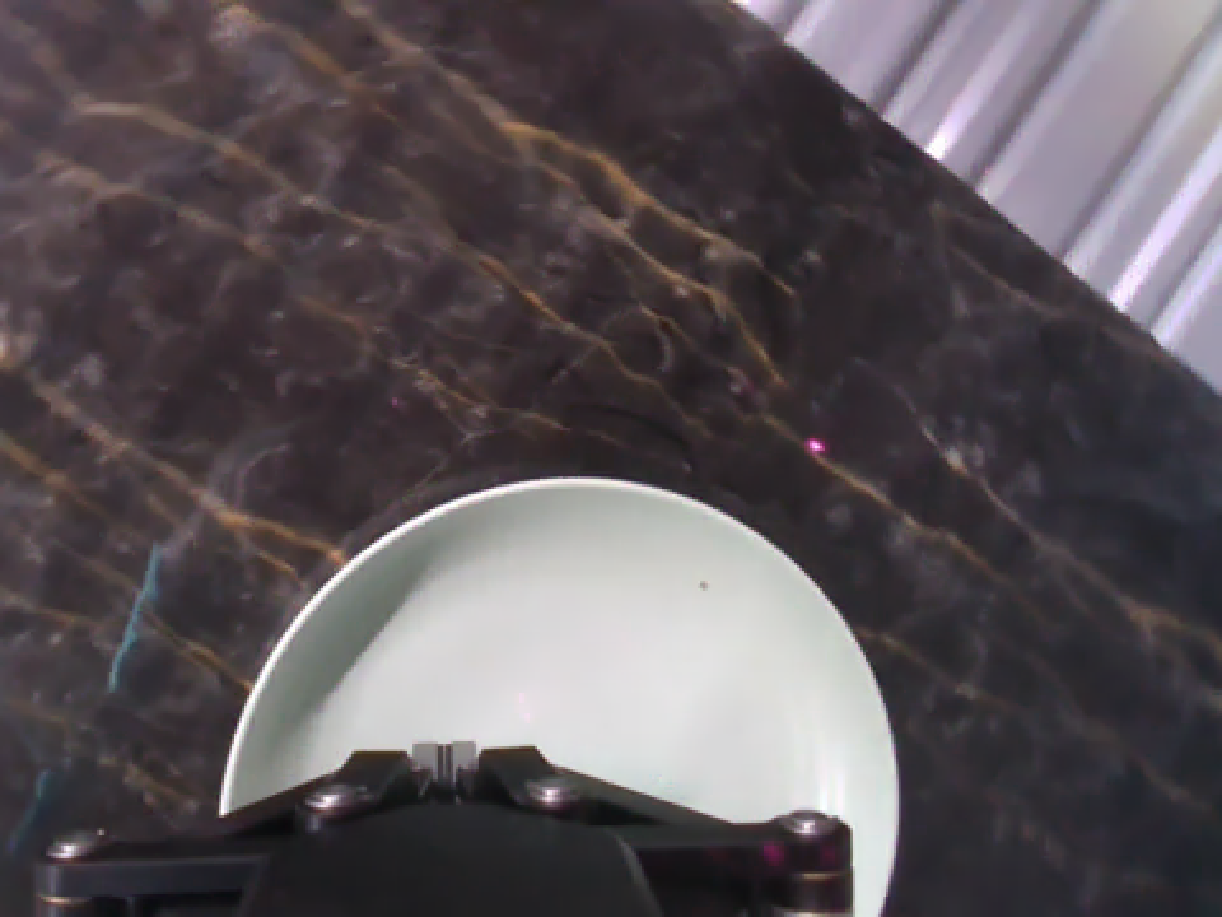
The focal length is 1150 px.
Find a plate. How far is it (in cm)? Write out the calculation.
Position in the image: (574, 620)
Endpoints: (293, 625), (886, 721)
Apparent size = √((886 − 293)² + (721 − 625)²) = 601 px
True size ≈ 17.5 cm
Depth = focal length × true size ÷ apparent size = 1150 × 17.5 ÷ 601 = 33.5 cm
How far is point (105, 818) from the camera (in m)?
0.338
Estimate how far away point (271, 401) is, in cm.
34.0
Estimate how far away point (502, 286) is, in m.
0.348
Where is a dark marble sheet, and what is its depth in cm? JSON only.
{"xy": [171, 281], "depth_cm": 33.5}
